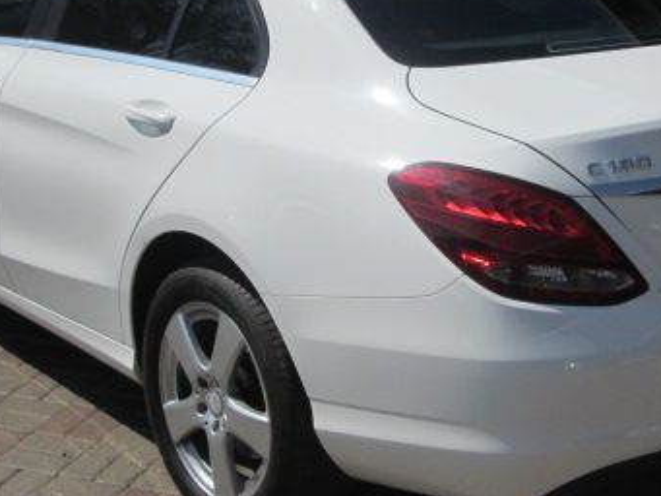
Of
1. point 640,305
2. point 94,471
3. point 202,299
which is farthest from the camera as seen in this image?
point 94,471

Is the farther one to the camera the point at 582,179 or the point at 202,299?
the point at 202,299

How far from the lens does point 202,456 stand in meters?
3.54

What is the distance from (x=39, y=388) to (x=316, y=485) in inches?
64.8

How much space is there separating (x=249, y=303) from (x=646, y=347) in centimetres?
94

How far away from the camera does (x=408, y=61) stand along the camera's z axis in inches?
121

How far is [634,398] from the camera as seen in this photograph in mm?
2674

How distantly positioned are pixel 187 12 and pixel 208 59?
22 centimetres

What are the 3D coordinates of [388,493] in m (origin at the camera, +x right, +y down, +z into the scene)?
(0.16, 0.67, 3.69)

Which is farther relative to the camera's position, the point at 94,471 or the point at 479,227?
the point at 94,471

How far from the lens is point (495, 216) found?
269 cm

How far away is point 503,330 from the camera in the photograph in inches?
104

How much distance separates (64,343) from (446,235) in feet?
8.31

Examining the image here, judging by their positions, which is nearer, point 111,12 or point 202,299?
point 202,299

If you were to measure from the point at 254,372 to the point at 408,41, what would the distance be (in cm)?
87

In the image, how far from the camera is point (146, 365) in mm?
3581

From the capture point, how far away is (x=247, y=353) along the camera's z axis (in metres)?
3.22

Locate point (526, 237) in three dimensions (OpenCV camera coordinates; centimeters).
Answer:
(39, -2, 267)

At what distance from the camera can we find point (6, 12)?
4.44 m

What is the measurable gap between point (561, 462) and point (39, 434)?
6.50 ft

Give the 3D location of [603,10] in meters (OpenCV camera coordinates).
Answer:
(0.73, -0.63, 3.53)

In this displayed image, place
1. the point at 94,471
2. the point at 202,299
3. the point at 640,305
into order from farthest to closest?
the point at 94,471, the point at 202,299, the point at 640,305

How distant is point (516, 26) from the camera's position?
338 centimetres
